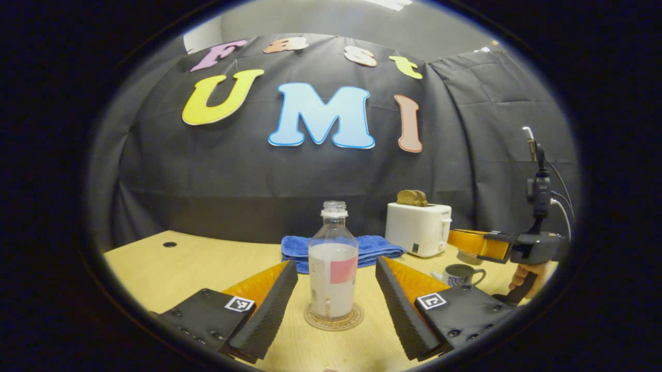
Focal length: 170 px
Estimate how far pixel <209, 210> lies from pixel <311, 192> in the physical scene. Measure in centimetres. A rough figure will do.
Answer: 39 centimetres
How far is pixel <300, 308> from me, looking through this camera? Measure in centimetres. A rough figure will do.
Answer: 20 centimetres
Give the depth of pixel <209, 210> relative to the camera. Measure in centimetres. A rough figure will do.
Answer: 48 centimetres
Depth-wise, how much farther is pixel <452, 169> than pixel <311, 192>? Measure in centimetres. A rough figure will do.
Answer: 10 centimetres
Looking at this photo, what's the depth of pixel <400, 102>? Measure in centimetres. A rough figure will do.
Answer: 60 centimetres
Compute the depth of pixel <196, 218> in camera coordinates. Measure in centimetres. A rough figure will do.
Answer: 47 centimetres
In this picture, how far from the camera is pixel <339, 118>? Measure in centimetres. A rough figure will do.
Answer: 55 centimetres
